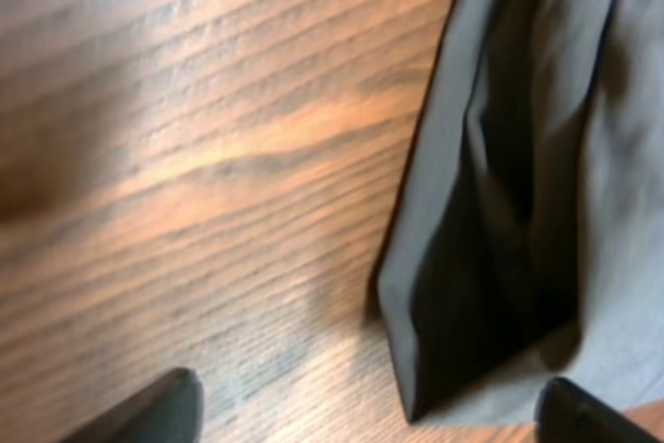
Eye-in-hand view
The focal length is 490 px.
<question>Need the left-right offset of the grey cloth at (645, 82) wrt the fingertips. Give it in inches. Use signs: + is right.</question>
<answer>3.2</answer>
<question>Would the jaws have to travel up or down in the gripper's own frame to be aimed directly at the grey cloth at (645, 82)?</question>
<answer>up</answer>
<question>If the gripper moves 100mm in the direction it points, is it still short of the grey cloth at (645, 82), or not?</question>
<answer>No.</answer>
